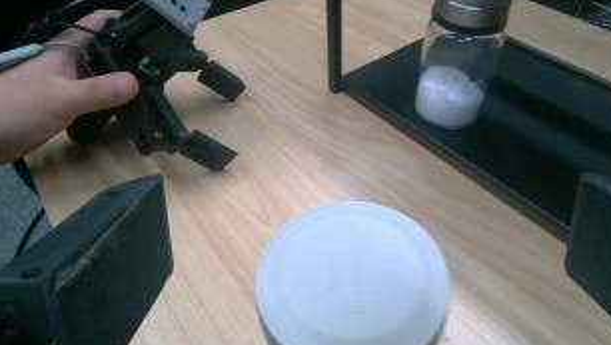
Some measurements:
Tell me the distance between the white lidded container at x=354, y=296 and the surface at x=418, y=200. [mm]
=> 212 millimetres.
Going by depth from the camera, is the surface at x=48, y=310 the nearer one relative to the surface at x=224, y=330? Yes or no?
=> Yes.
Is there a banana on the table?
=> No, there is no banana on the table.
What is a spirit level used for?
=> A spirit level is used to check whether a surface is perfectly horizontal or vertical.
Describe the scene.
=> A round white lidded object sits on a light wood table between two dark gripper jaws. A hand holds a black gripper-like device on the left, and a clear jar with something white inside stands on a black shelf on the right.
How far away does the white lidded container at x=354, y=296 sit from the point where this was shot? [mm]
=> 113 millimetres.
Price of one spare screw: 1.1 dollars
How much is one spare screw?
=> 1.1 dollars
